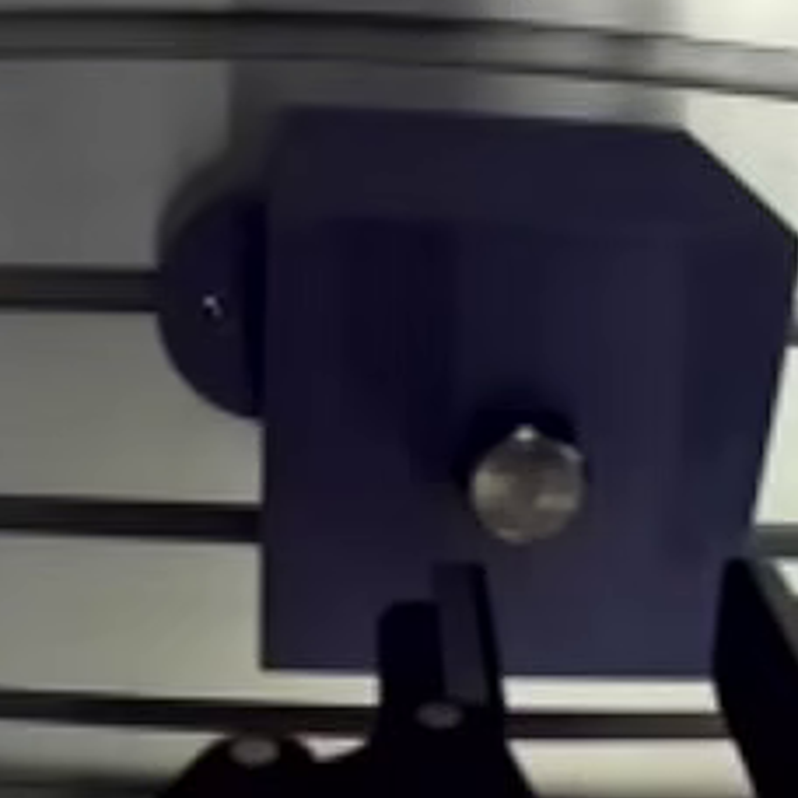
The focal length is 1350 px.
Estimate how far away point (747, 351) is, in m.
0.184
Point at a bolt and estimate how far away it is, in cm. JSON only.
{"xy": [530, 477], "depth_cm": 18.7}
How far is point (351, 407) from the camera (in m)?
0.188
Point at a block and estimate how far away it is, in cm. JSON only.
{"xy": [523, 267], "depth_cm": 17.9}
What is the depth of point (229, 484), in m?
0.273
